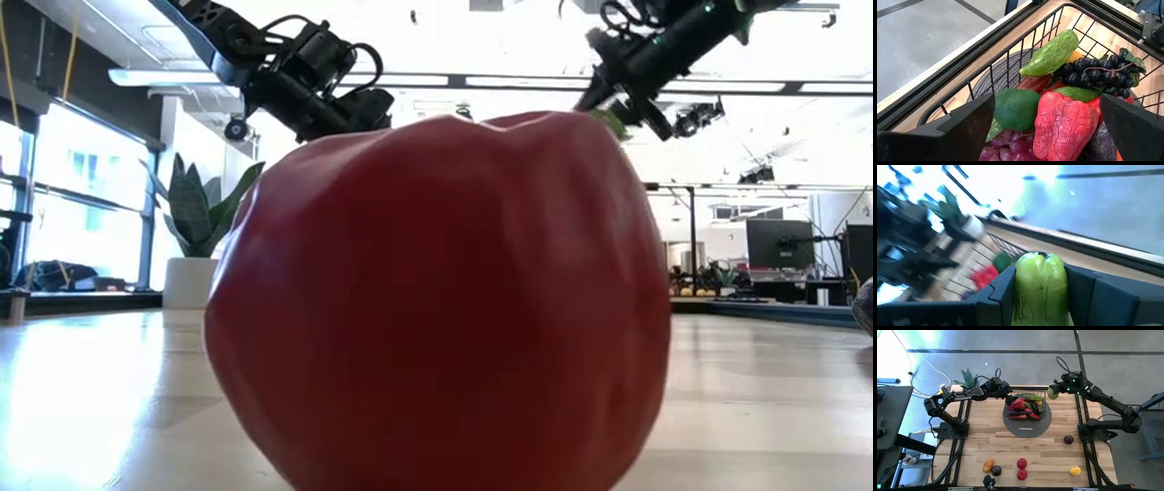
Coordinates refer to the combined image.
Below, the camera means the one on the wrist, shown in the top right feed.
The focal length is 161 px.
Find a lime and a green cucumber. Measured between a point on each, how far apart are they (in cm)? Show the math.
Lime: at (1015, 108), depth ~ 16.8 cm
Green cucumber: at (1049, 55), depth ~ 23.4 cm
Gap in the image plane ~ 7.6 cm
Depth gap = 23.4 - 16.8 = 6.6 cm
Total distance = sqrt(gap in the image plane**2 + depth gap**2) = sqrt(7.6**2 + 6.6**2) = 10.1 cm
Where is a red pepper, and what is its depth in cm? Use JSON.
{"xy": [1065, 124], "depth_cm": 14.6}
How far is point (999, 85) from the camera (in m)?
0.29
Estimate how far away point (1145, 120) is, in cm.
6.9
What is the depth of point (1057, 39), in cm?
25.4
